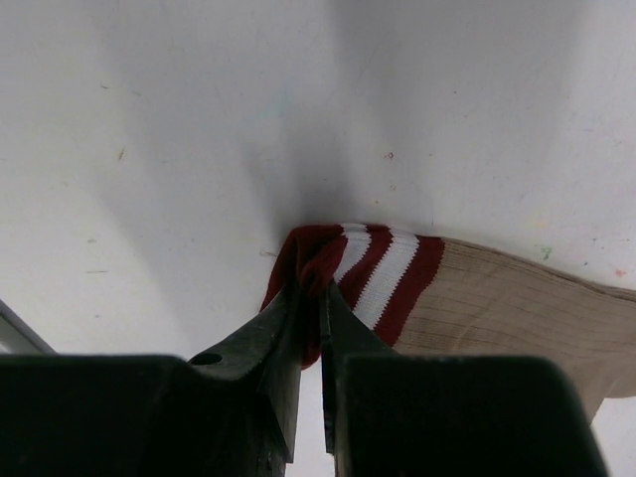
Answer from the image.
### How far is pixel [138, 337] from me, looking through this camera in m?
From the look of it, pixel [138, 337] is 0.172m from the camera.

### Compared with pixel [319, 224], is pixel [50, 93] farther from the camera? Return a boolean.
False

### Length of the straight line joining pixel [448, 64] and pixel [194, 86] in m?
The estimated distance from pixel [194, 86] to pixel [448, 64] is 0.070m.

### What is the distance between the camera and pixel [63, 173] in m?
From the lens, pixel [63, 173] is about 0.120m away.

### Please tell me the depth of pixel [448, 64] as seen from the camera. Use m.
The depth at pixel [448, 64] is 0.106m.

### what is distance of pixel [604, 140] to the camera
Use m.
From the viewpoint of this photo, pixel [604, 140] is 0.123m away.

